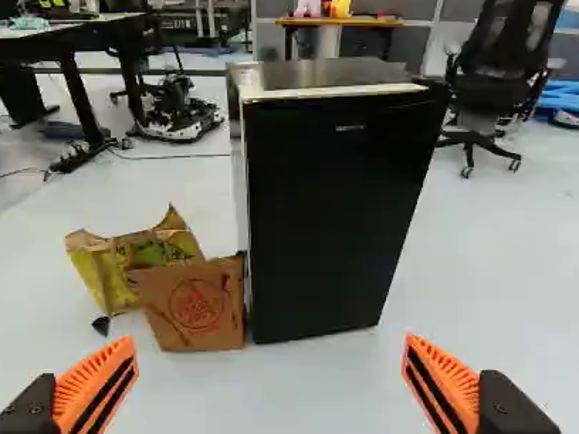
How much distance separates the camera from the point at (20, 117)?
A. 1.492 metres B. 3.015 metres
B.
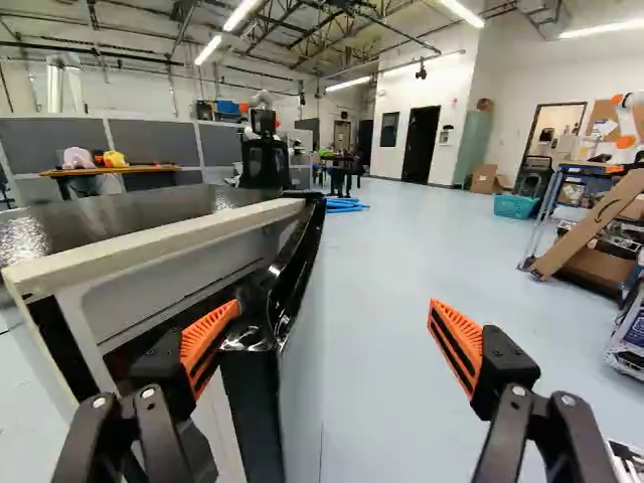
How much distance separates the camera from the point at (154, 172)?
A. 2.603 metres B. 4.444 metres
A.
